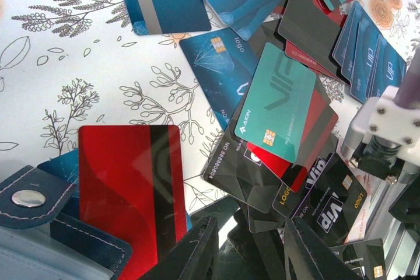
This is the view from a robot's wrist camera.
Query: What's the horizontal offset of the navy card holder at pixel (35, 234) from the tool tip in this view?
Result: 0.096 metres left
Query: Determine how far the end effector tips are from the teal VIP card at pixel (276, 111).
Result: about 0.116 metres
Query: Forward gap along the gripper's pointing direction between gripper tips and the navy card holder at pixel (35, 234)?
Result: about 0.009 metres
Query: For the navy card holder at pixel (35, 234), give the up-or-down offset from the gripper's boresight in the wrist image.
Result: 0.013 metres down
